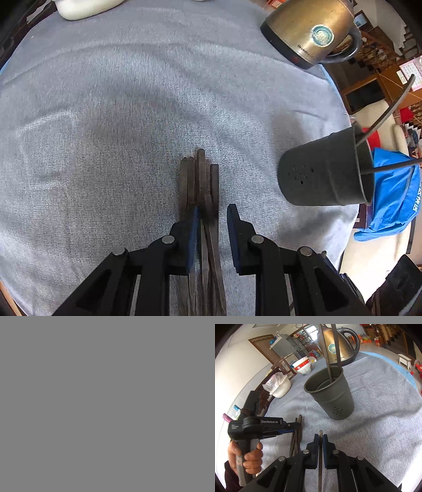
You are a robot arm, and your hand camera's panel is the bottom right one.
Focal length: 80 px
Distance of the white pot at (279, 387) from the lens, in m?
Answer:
0.430 meters
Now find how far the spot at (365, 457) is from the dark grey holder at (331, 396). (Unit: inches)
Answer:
4.9 inches
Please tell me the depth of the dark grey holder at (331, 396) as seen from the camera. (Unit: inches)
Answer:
4.8 inches
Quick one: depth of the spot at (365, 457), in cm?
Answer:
11.0 centimeters
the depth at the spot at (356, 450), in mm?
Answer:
128 millimeters
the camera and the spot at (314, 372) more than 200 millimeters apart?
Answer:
Yep
